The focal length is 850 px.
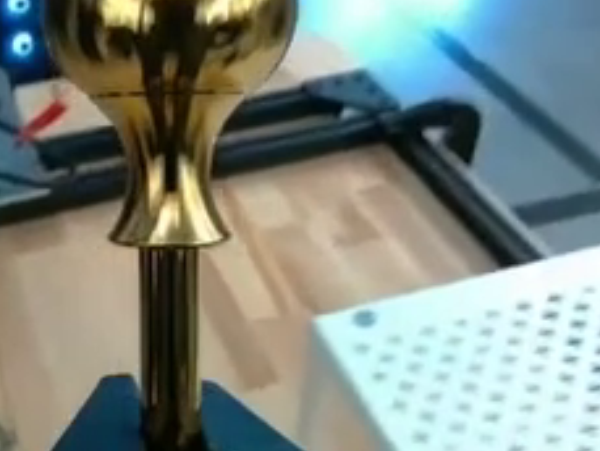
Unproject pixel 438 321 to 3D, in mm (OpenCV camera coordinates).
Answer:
(58, 43, 397)

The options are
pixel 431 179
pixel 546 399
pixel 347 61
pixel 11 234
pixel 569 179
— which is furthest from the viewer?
pixel 569 179

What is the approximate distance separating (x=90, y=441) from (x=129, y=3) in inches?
1.64

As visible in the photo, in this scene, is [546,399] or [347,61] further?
[347,61]

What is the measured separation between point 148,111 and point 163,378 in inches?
1.04

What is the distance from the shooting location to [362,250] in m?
0.634

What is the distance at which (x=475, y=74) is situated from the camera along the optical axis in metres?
2.502

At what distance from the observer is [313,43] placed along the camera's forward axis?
0.847m

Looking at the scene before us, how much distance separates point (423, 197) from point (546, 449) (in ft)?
1.162

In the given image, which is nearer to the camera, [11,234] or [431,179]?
[11,234]

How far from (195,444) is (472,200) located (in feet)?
1.973

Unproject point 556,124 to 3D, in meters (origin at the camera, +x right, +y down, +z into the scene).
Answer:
(0.611, -0.245, 2.338)

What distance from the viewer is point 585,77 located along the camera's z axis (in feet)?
8.294

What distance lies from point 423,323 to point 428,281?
22.6 centimetres

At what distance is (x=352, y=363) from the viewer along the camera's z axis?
1.220 feet

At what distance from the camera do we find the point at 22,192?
613mm

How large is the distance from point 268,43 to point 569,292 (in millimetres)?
360

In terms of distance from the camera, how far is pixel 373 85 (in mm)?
757

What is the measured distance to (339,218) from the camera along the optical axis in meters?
0.660

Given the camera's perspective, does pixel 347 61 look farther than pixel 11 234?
Yes

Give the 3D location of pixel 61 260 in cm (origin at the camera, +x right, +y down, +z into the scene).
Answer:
(-17.1, 2.5, 59.3)

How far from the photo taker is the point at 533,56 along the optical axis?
102.27 inches

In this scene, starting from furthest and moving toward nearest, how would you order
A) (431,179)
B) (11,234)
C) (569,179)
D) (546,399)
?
(569,179) > (431,179) > (11,234) > (546,399)
